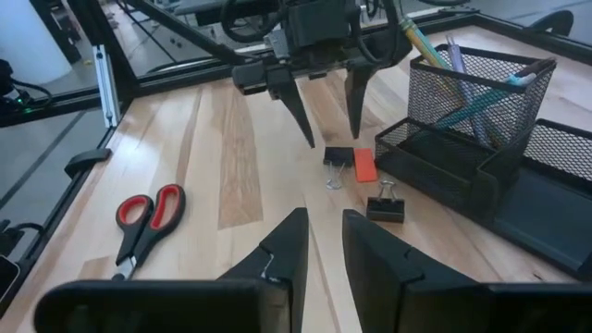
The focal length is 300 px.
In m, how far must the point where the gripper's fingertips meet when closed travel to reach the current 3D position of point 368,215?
0.170

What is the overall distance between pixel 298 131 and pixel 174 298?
378 mm

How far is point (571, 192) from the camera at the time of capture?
10.24 inches

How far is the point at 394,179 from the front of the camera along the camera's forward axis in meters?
0.309

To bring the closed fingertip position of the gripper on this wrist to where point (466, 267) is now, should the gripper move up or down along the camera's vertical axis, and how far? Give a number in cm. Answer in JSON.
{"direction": "down", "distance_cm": 5.7}

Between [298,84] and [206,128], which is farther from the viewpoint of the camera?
[298,84]

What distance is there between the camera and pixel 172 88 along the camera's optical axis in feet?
1.981

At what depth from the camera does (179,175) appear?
372mm

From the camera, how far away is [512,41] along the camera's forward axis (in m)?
0.534

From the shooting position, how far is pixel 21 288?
0.272 metres

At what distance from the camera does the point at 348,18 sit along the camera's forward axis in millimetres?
260

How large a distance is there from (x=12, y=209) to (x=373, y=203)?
43.3 centimetres

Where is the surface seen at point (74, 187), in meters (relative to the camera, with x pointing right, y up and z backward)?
(-0.289, -0.025, -0.386)

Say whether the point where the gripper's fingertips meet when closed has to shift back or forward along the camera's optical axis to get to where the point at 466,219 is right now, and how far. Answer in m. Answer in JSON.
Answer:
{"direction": "forward", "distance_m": 0.148}

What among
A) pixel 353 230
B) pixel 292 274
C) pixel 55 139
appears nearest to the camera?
pixel 292 274

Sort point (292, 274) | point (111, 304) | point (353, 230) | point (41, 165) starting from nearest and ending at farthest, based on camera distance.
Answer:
point (111, 304) → point (292, 274) → point (353, 230) → point (41, 165)

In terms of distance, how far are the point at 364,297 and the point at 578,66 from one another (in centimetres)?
55.4

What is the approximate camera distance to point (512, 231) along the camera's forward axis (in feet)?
0.779

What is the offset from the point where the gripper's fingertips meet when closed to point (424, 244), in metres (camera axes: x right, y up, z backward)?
(0.094, -0.044, -0.136)

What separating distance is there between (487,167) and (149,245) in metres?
0.307

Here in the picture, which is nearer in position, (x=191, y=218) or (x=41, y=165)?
(x=191, y=218)

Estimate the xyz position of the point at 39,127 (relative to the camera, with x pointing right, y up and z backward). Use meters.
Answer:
(-0.494, 0.078, -0.569)

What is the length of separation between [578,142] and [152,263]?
0.390 metres

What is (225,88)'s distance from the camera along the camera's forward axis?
22.39 inches

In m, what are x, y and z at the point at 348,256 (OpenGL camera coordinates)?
(0.016, -0.028, -0.095)

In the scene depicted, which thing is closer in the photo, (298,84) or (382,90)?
(382,90)

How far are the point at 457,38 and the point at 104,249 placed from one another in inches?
26.51
